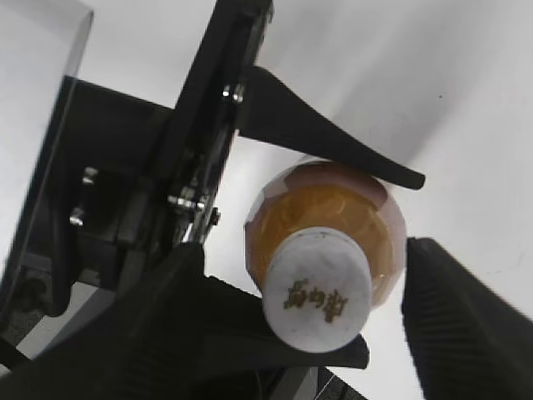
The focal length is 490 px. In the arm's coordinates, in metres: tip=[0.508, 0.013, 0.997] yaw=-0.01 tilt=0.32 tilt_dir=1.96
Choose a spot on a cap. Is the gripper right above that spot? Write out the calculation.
Cap: at (319, 301)
Where the gripper would land: (306, 272)
Error right in the image ≈ 0.003 m
Error up in the image ≈ -0.007 m
Image right, in the arm's axes = (cos(yaw), sin(yaw)) = (cos(-0.01), sin(-0.01)) = (1.000, -0.010)
Image up, in the arm's axes = (-sin(yaw), cos(yaw)) = (0.010, 1.000)
Move = error right * image right + error up * image up = 0.003 * (1.000, -0.010) + (-0.007) * (0.010, 1.000) = (0.003, -0.007) m
Goal = tip + move = (0.508, 0.013) + (0.003, -0.007) = (0.511, 0.006) m
Length of the move = sqrt(0.003^2 + (-0.007)^2) = 0.008 m
Lined up (within 0.02 m)? 0.008 < 0.02, so yes
